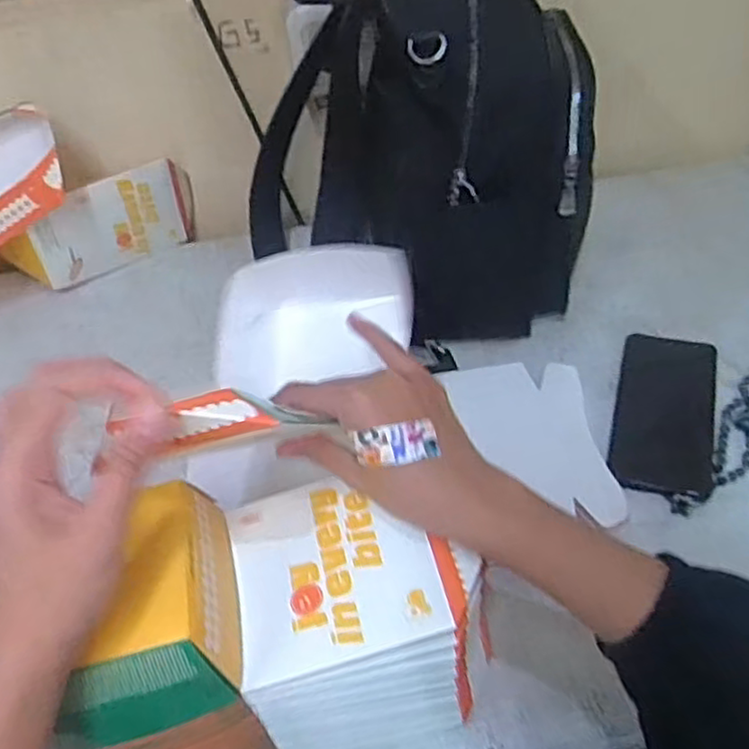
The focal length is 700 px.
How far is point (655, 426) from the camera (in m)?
0.560
